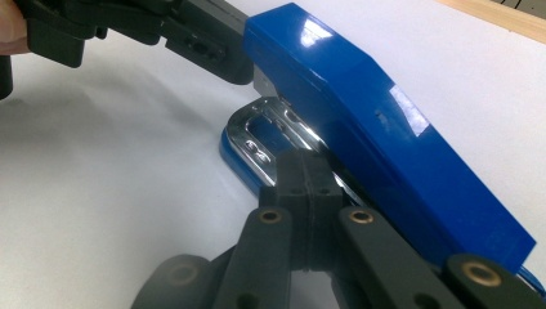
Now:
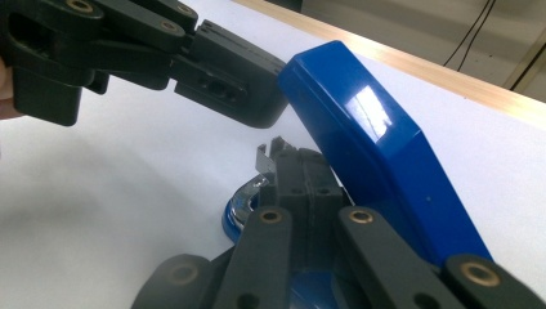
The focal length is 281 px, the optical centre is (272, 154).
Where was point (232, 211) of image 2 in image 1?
[229, 135]
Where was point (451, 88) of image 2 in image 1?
[495, 24]
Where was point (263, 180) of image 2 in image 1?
[264, 103]
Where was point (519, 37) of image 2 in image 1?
out of view
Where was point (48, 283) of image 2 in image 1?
[47, 193]
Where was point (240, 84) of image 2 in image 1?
moved
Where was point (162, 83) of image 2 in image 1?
moved
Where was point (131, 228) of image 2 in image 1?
[128, 148]
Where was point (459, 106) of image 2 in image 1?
[500, 40]
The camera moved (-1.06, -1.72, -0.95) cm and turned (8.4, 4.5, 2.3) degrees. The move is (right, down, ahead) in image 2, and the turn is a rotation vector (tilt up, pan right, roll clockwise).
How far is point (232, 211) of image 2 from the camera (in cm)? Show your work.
Same point in image 1: (229, 135)
Lens distortion: small
Corrected for the turn = (229, 135) rotated by (-8.4, -4.5, -2.3) degrees = (206, 179)
Disparity in y = 179 - 211 = -32 px
Pixels from centre = 179 - 154 = 25 px
Depth = (focal length * move down - pixels from centre * move ahead) / disparity = (281 * (-1.72) - 25 * (-0.95)) / (-32) = (-483.32 - (-23.75)) / (-32) = -459.57 / (-32) = 14.4 cm
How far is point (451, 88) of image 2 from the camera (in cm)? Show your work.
Same point in image 1: (495, 24)
Lens distortion: small
Corrected for the turn = (495, 24) rotated by (-8.4, -4.5, -2.3) degrees = (447, 69)
Disparity in y = 69 - 88 = -19 px
Pixels from centre = 69 - 154 = -85 px
Depth = (focal length * move down - pixels from centre * move ahead) / disparity = (281 * (-1.72) - (-85) * (-0.95)) / (-19) = (-483.32 - 80.75) / (-19) = -564.07 / (-19) = 29.7 cm
